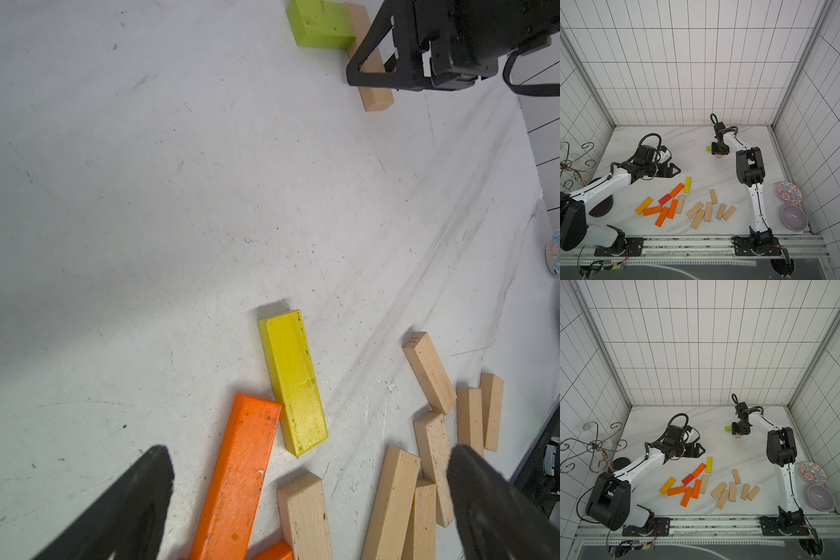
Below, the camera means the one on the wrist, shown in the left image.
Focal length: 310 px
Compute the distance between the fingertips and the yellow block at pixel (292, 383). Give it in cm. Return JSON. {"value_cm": 12.0}
